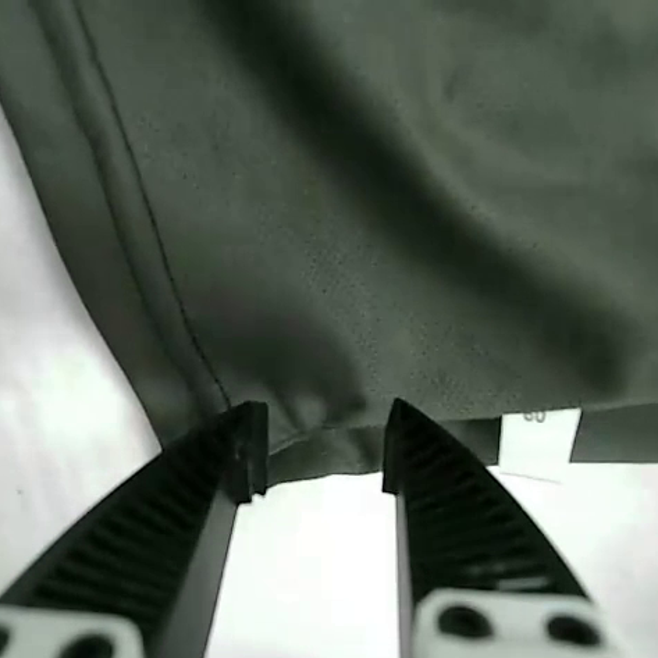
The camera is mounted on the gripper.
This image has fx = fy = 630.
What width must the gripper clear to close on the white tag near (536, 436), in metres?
0.019 metres
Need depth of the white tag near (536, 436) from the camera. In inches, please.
6.2 inches
